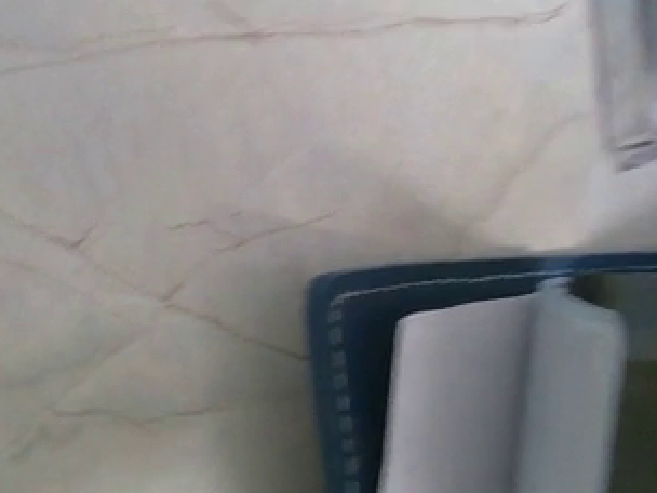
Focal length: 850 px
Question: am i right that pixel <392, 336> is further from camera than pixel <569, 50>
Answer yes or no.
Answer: no

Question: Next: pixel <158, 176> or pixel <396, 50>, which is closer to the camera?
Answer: pixel <158, 176>

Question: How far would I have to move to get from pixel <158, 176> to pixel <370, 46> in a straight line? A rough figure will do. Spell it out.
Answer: four centimetres

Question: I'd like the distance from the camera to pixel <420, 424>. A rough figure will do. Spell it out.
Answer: twelve centimetres

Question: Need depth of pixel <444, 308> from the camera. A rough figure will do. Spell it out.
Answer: thirteen centimetres

